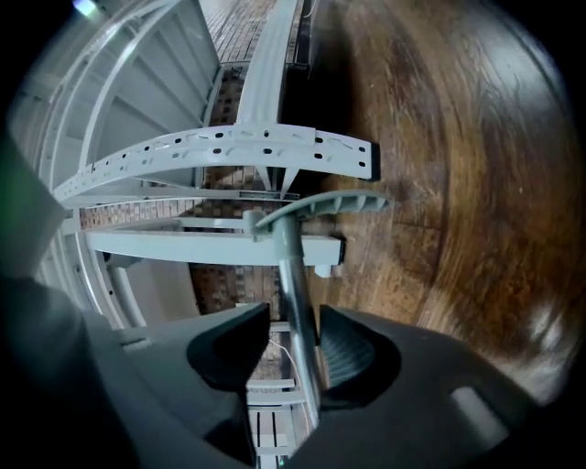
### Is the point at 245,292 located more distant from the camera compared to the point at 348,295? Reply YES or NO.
YES.

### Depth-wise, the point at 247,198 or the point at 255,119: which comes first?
The point at 255,119.

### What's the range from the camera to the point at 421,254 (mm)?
100 mm.

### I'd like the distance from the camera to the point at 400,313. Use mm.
115 mm.

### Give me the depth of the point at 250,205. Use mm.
754 mm.

